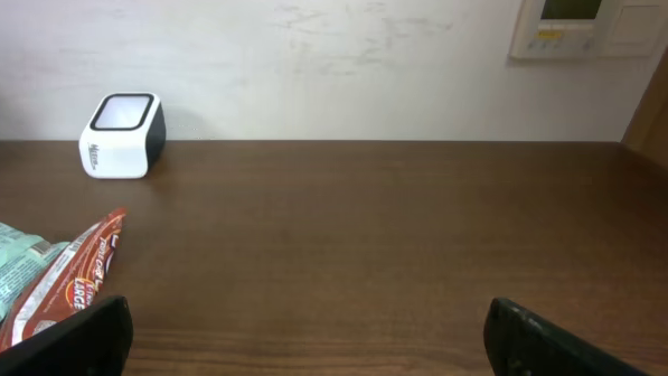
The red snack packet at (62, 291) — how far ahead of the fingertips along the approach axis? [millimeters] 161 mm
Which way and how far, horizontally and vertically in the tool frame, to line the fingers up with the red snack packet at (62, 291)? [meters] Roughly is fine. 0.20 m left, then 0.14 m down
